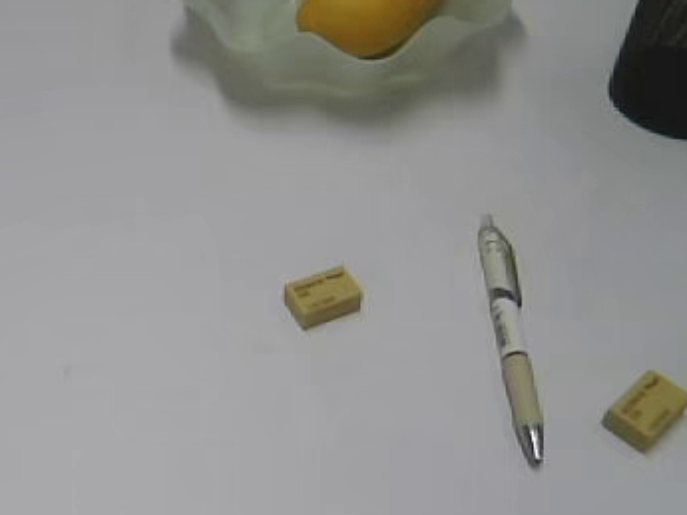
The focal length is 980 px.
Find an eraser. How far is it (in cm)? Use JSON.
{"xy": [325, 297], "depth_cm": 45.4}
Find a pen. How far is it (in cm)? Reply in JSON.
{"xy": [492, 247], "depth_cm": 47.7}
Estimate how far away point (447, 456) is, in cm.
41.0
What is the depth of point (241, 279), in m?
0.477
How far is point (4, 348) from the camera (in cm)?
45.2
